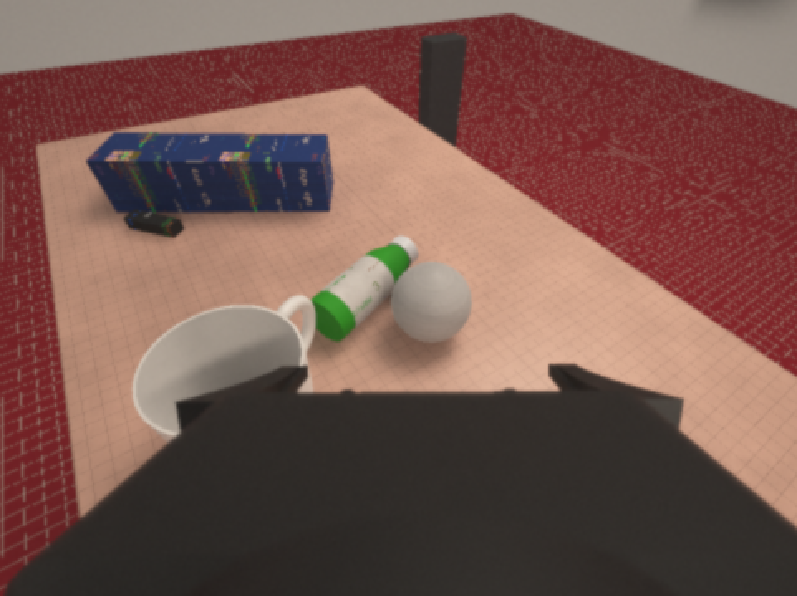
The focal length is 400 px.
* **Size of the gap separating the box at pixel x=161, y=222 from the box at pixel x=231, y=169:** 0.5in
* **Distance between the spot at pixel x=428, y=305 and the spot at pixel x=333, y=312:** 3.0in
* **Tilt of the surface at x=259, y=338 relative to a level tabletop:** 87°
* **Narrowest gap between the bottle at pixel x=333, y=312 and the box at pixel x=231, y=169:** 4.5in
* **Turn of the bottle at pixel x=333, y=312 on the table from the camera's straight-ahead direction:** 36°
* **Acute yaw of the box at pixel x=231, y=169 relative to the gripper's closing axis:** 5°
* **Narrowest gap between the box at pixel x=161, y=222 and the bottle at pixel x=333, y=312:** 7.9in
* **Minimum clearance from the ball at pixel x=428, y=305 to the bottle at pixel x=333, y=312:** 0.5in
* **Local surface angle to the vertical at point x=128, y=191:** 0°
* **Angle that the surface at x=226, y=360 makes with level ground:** 85°
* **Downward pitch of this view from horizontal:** 45°
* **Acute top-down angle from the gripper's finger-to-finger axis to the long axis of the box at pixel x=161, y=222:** 14°
